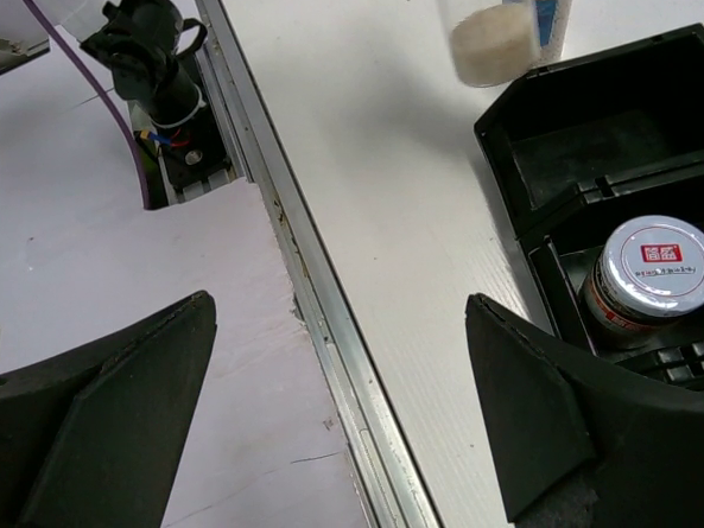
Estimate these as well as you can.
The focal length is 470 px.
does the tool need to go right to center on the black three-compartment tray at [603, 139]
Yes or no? yes
